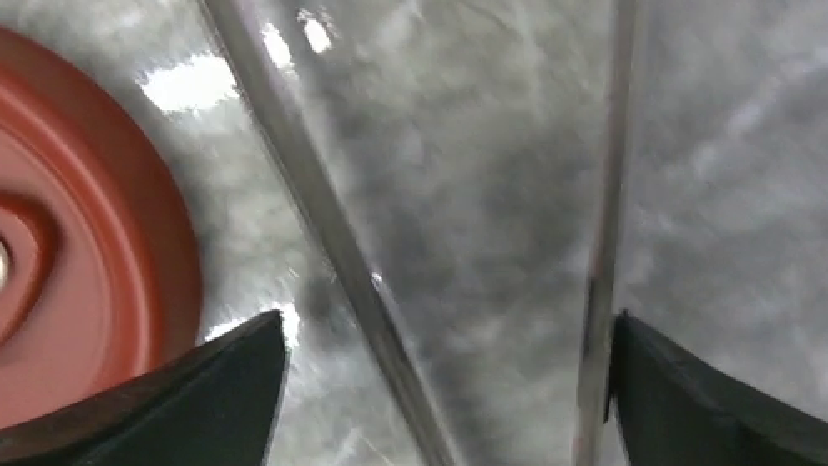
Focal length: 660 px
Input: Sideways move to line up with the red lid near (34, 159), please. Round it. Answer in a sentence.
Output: Seen from the wrist camera, the red lid near (34, 159) is offset from the fingertips by 8 cm to the left.
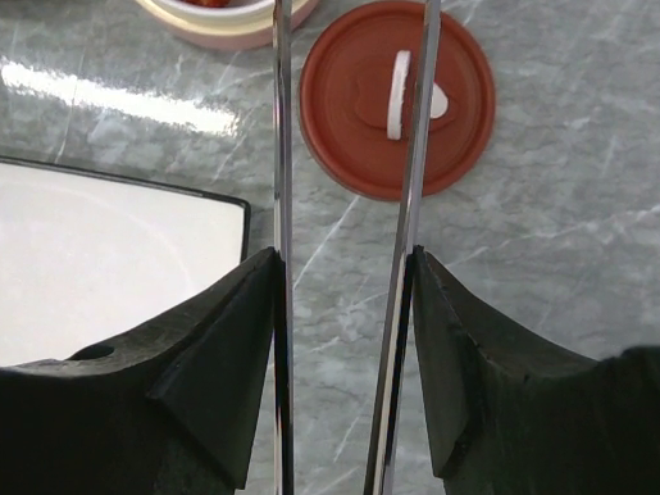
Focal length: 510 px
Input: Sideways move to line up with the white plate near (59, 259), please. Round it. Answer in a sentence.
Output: Seen from the wrist camera, the white plate near (59, 259) is offset from the fingertips by 16 cm to the left.
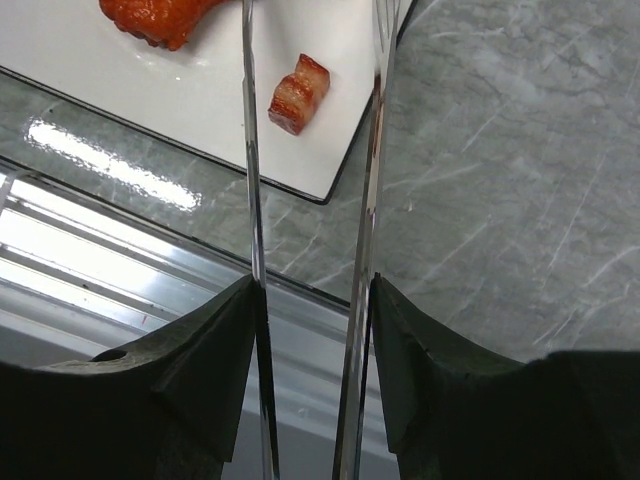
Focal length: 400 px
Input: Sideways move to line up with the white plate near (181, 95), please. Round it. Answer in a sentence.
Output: Seen from the wrist camera, the white plate near (181, 95) is offset from the fingertips by 7 cm to the left.
